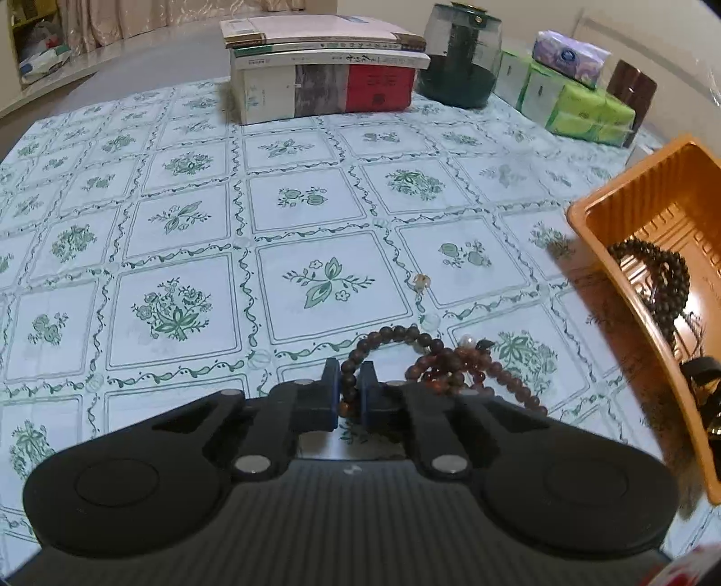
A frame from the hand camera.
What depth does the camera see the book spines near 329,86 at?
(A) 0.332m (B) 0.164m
(A) 0.332m
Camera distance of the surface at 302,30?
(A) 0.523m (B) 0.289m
(B) 0.289m
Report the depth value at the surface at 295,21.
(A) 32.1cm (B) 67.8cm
(A) 32.1cm
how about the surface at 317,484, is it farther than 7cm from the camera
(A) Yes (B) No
(B) No
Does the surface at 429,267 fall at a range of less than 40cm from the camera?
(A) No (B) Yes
(B) Yes
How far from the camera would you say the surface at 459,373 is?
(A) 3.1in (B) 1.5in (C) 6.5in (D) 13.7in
(C) 6.5in
